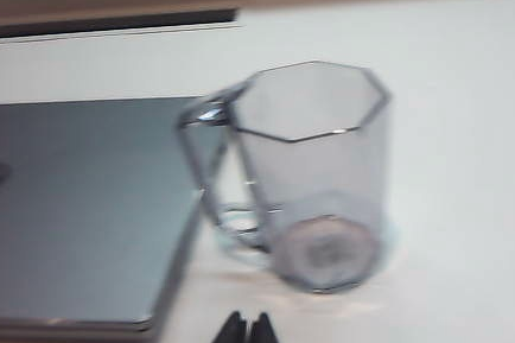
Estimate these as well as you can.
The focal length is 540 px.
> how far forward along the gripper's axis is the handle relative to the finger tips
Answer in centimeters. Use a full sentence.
Along the gripper's pointing direction, the handle lies ahead of the fingertips by 17.1 cm.
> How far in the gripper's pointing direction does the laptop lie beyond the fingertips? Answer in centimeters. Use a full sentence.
Depth-wise, along the approach, the laptop lies in front of the fingers by 19.7 cm.
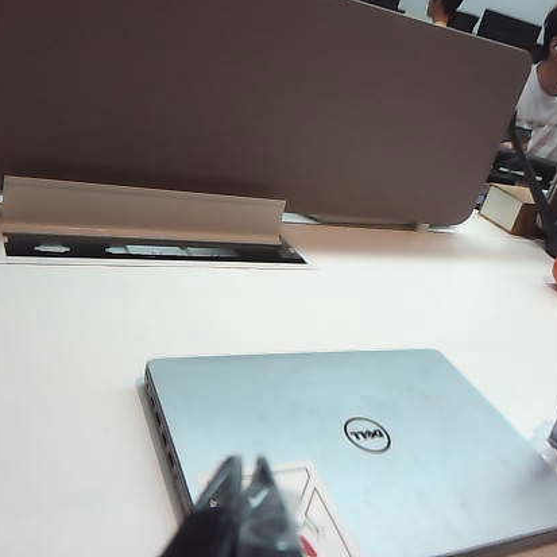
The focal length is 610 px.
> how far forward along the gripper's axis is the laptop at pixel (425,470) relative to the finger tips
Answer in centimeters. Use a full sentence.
Along the gripper's pointing direction, the laptop at pixel (425,470) lies ahead of the fingertips by 27.5 cm.
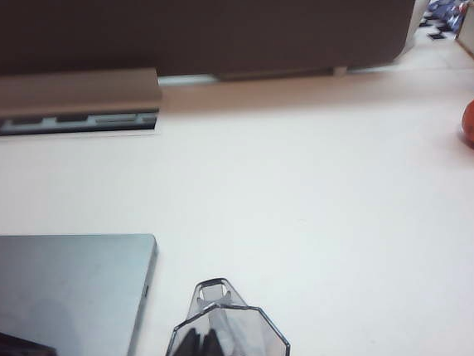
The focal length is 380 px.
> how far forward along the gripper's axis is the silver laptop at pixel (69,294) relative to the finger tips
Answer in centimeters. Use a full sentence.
Along the gripper's pointing direction, the silver laptop at pixel (69,294) lies ahead of the fingertips by 19.7 cm.
